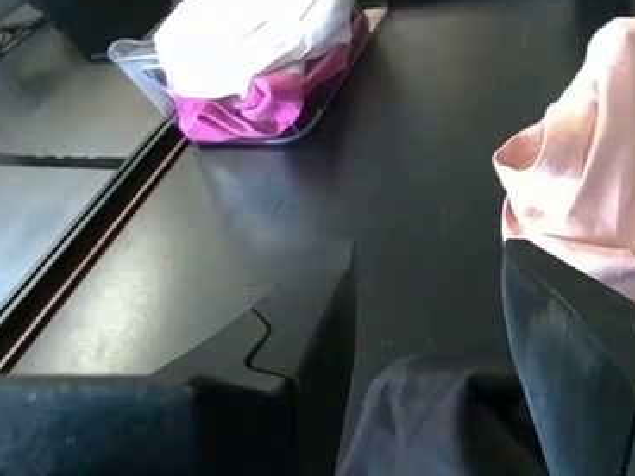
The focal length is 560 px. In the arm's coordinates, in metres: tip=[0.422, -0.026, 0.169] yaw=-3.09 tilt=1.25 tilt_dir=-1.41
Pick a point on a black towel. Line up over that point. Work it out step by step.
Black towel: at (433, 416)
Spot straight below the gripper: below the picture
Gap right in the picture: about -0.029 m
Gap up in the picture: about 0.028 m
Picture right, in the arm's axes = (cos(yaw), sin(yaw)) = (cos(-3.09), sin(-3.09)) = (-0.999, -0.052)
Picture up, in the arm's axes = (-sin(yaw), cos(yaw)) = (0.052, -0.999)
Move = gap right * picture right + gap up * picture up = -0.029 * (-0.999, -0.052) + 0.028 * (0.052, -0.999) = (0.030, -0.026) m
Goal = tip + move = (0.422, -0.026) + (0.030, -0.026) = (0.452, -0.052) m
Length of the move = sqrt(0.030^2 + (-0.026)^2) = 0.040 m
Already lined up (within 0.02 m)? 0.040 >= 0.02, so no
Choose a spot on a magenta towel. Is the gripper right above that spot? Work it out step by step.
Magenta towel: at (261, 111)
Spot straight below the gripper: below the picture
Gap right in the picture: about -0.163 m
Gap up in the picture: about 0.319 m
Picture right, in the arm's axes = (cos(yaw), sin(yaw)) = (cos(-3.09), sin(-3.09)) = (-0.999, -0.052)
Picture up, in the arm's axes = (-sin(yaw), cos(yaw)) = (0.052, -0.999)
Move = gap right * picture right + gap up * picture up = -0.163 * (-0.999, -0.052) + 0.319 * (0.052, -0.999) = (0.179, -0.310) m
Goal = tip + move = (0.422, -0.026) + (0.179, -0.310) = (0.601, -0.336) m
Length of the move = sqrt(0.179^2 + (-0.310)^2) = 0.358 m
Lined up (within 0.02 m)? 0.358 >= 0.02, so no
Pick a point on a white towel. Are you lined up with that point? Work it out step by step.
White towel: at (252, 2)
Spot straight below the gripper: below the picture
Gap right in the picture: about -0.139 m
Gap up in the picture: about 0.355 m
Picture right, in the arm's axes = (cos(yaw), sin(yaw)) = (cos(-3.09), sin(-3.09)) = (-0.999, -0.052)
Picture up, in the arm's axes = (-sin(yaw), cos(yaw)) = (0.052, -0.999)
Move = gap right * picture right + gap up * picture up = -0.139 * (-0.999, -0.052) + 0.355 * (0.052, -0.999) = (0.157, -0.347) m
Goal = tip + move = (0.422, -0.026) + (0.157, -0.347) = (0.579, -0.373) m
Length of the move = sqrt(0.157^2 + (-0.347)^2) = 0.381 m
Lined up (within 0.02 m)? 0.381 >= 0.02, so no
